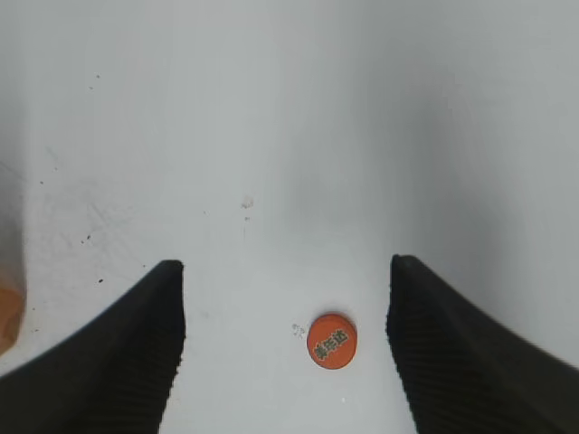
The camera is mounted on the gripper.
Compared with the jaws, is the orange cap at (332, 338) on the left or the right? right
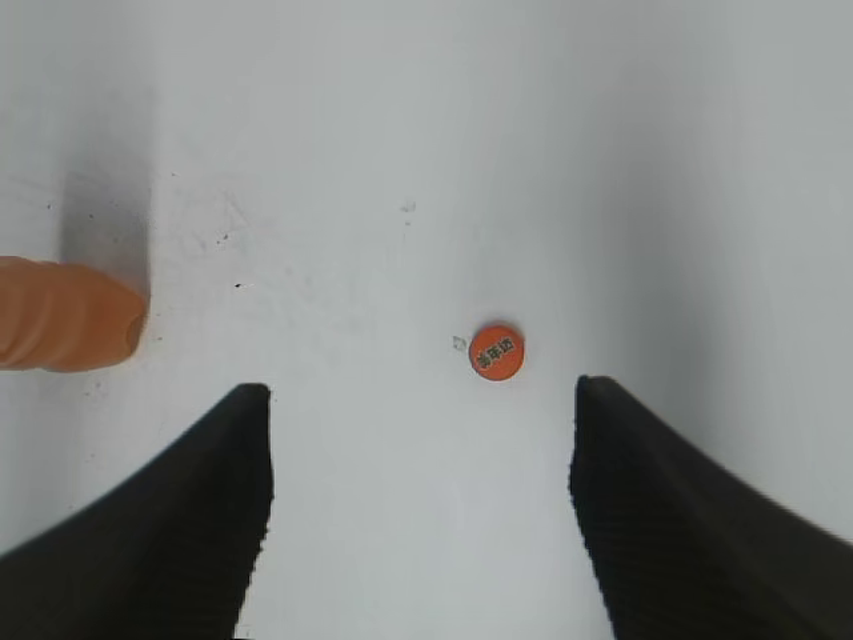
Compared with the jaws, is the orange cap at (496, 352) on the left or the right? right
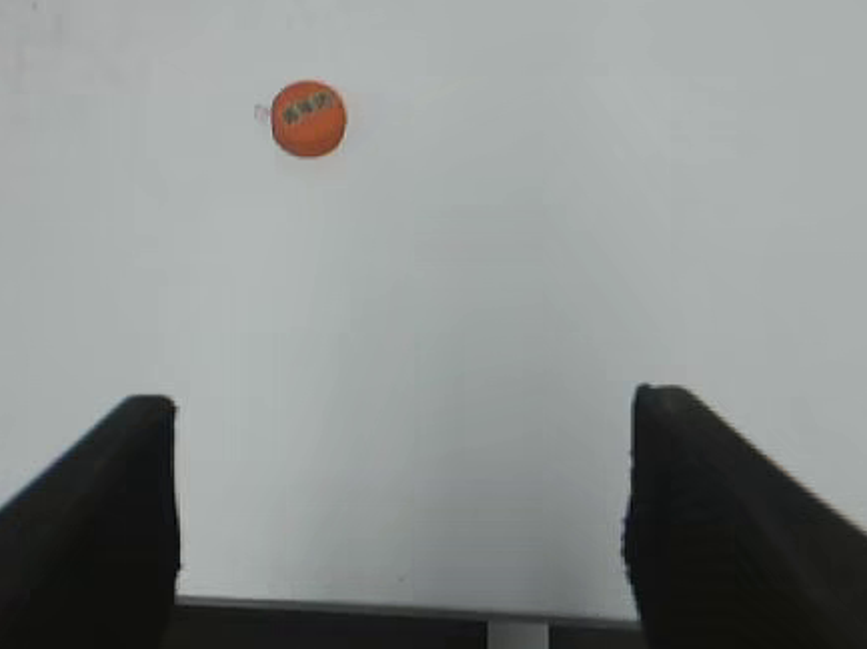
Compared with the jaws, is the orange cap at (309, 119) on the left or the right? left
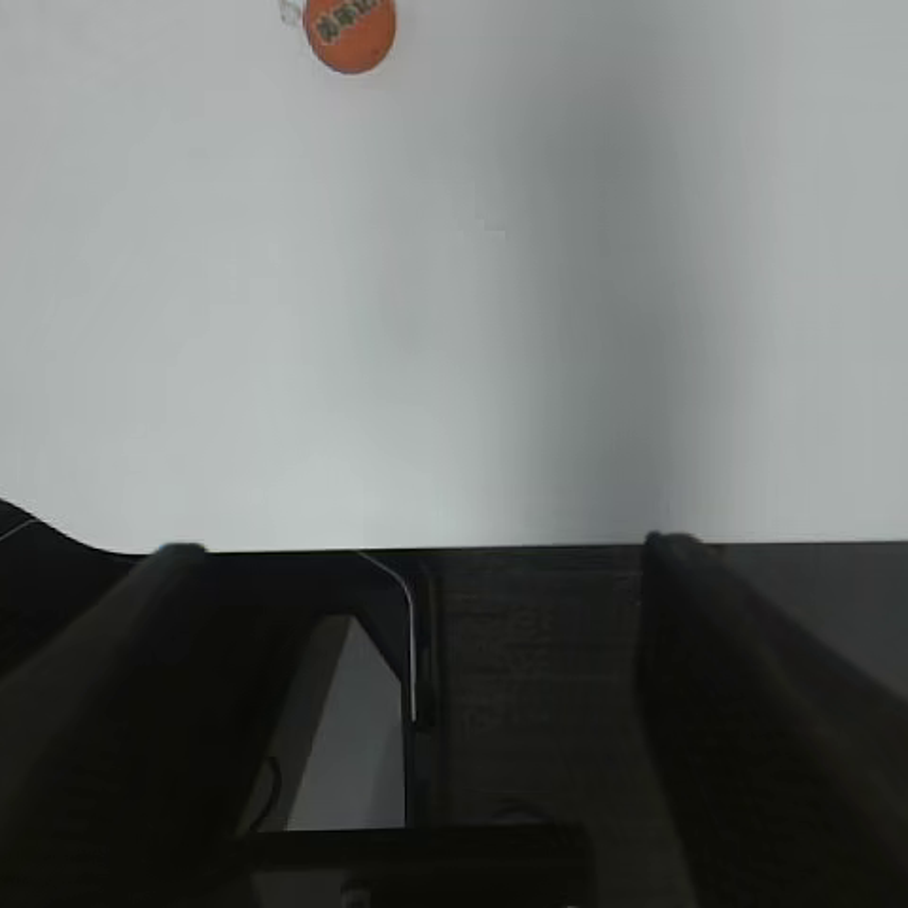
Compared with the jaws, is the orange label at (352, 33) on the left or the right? left
